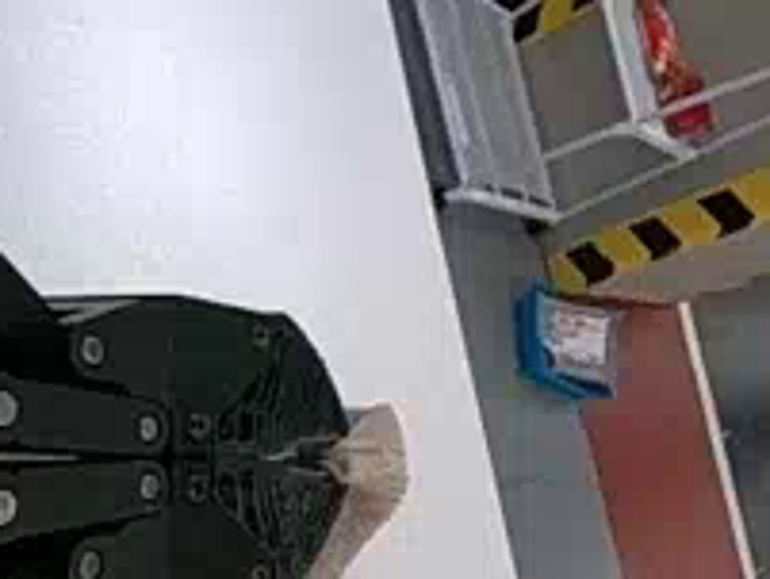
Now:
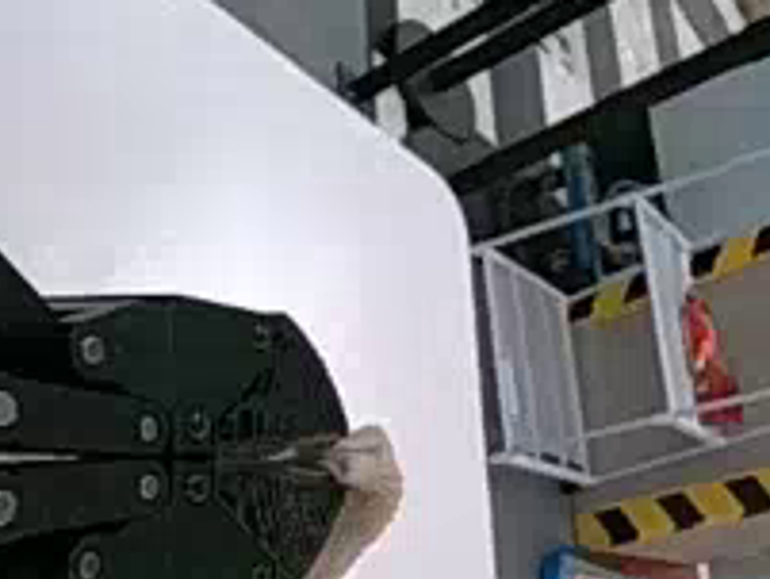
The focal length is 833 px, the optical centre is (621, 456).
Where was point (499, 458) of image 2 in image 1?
[455, 194]
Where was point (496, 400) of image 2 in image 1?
[443, 132]
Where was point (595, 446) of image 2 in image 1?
[558, 176]
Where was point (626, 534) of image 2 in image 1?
[600, 272]
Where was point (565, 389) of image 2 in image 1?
[519, 117]
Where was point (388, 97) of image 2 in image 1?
out of view
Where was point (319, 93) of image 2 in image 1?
out of view
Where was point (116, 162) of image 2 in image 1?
out of view
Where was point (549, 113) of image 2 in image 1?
out of view
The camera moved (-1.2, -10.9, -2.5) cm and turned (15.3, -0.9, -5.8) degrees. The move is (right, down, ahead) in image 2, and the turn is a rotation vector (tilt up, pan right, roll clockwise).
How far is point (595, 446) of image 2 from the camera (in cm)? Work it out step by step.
Same point in image 1: (558, 176)
Lens distortion: small
With the camera's turn undone = (558, 176) rotated by (-15.3, 0.9, 5.8) degrees = (590, 404)
Shift in y = 404 − 446 = -42 px
Pixels from centre = 404 − 456 = -52 px
Depth = (focal length × move down − pixels from centre × move ahead) / shift = (833 × (-10.9) − (-52) × (-2.5)) / (-42) = (-9079.7 − 130) / (-42) = -9209.7 / (-42) = 219.3 cm
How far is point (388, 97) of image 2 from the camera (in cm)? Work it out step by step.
Same point in image 1: out of view, so can't triangulate
Depth ≈ 194.3 cm
